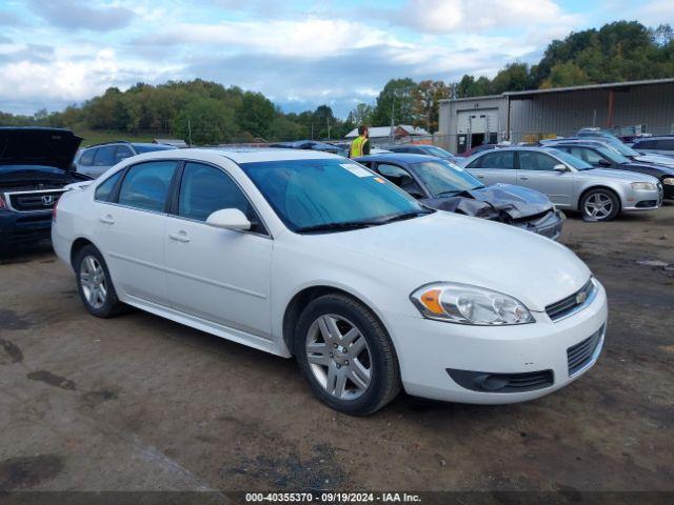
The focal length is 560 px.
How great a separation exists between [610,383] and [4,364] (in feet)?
14.5

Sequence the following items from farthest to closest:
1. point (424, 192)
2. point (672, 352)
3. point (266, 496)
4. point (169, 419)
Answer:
point (424, 192) > point (672, 352) > point (169, 419) > point (266, 496)

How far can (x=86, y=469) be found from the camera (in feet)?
9.54

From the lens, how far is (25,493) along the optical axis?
2717mm

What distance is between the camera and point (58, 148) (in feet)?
26.7

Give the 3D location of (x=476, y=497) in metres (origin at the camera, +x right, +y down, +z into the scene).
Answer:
(0.66, 1.15, 2.64)

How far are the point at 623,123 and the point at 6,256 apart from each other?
47.1 meters

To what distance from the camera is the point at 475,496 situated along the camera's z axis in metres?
2.65

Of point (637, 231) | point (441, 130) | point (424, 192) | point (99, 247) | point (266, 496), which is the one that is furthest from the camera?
point (441, 130)

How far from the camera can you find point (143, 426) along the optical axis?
333cm

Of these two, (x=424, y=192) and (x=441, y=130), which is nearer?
(x=424, y=192)

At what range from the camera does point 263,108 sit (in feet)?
210

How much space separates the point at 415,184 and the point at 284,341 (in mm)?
4209

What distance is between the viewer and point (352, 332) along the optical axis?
3238 mm

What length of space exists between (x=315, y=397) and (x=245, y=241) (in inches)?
44.1

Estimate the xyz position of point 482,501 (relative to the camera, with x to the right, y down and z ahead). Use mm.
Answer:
(678, 1158, 2613)

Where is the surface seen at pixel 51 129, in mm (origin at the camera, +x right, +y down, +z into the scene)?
(-3880, -1665, 7629)

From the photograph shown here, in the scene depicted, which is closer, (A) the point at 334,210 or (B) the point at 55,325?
(A) the point at 334,210

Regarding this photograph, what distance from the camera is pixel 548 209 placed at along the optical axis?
7.20 metres

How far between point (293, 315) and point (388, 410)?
83 centimetres

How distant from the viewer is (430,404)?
3496 millimetres

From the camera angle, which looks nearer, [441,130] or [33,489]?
[33,489]

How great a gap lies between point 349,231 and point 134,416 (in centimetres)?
176
